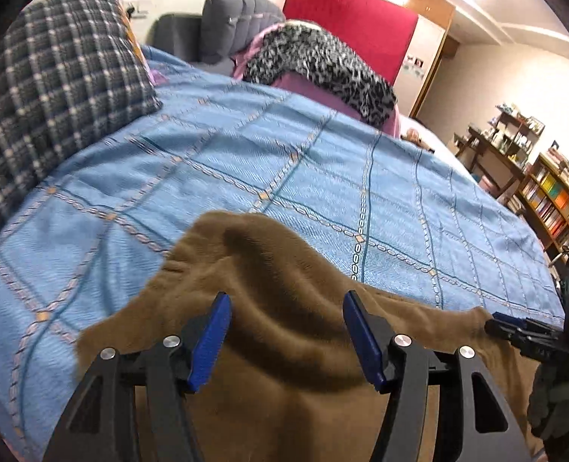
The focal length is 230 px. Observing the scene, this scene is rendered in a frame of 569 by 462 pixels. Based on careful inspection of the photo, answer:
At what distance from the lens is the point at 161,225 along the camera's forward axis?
209mm

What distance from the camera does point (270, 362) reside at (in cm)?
11.6

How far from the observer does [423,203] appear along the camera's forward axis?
42.0cm

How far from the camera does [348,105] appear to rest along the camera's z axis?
2.678 ft

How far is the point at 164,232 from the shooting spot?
0.676 feet

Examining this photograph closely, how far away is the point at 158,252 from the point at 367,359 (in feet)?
0.622

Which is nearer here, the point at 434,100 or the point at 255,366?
the point at 255,366

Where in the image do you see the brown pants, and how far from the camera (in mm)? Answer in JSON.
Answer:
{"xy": [275, 326], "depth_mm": 129}

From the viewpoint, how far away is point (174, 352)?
0.063 m

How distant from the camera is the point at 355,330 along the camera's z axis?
0.089 meters

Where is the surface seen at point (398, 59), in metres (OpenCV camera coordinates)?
(1.567, -2.398, 2.289)

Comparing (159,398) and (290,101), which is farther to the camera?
(290,101)

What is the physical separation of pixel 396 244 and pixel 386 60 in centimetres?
336.6

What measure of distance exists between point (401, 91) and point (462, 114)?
4.710ft

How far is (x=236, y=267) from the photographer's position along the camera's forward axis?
149 mm

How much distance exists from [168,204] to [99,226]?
82 mm

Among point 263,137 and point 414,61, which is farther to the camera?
point 414,61

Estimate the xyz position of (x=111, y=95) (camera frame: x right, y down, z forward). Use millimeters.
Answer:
(-275, -216, 244)
